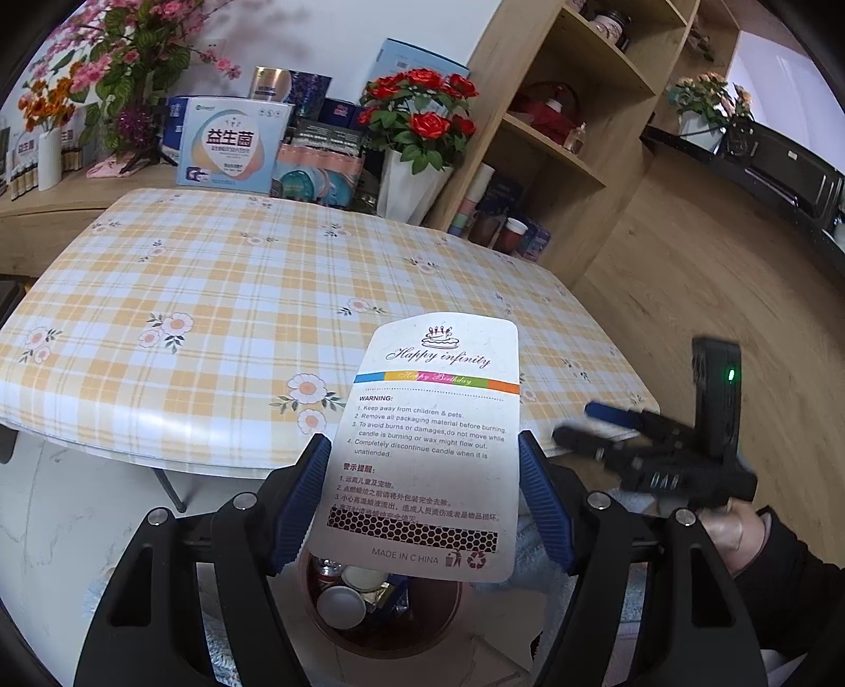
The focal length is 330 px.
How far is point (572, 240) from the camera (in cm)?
91.0
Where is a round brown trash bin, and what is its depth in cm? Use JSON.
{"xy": [433, 629], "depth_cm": 36.9}
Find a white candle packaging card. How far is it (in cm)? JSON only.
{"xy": [422, 449], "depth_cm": 10.2}
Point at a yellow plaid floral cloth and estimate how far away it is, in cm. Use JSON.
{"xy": [221, 296], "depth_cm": 34.6}
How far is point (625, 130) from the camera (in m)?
0.669
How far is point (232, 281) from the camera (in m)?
0.372
